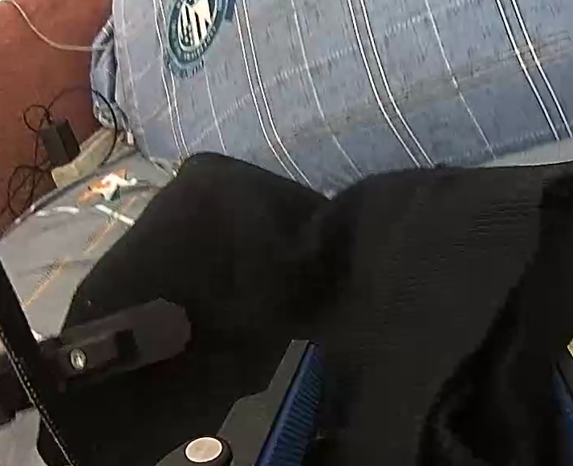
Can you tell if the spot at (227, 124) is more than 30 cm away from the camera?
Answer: Yes.
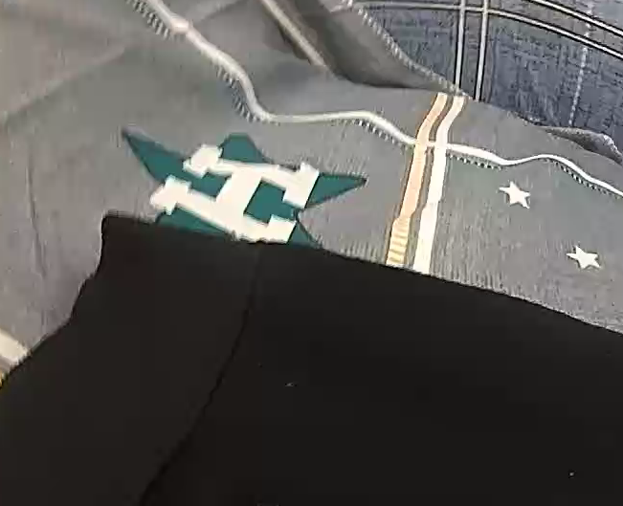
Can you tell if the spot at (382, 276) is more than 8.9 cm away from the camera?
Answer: Yes.
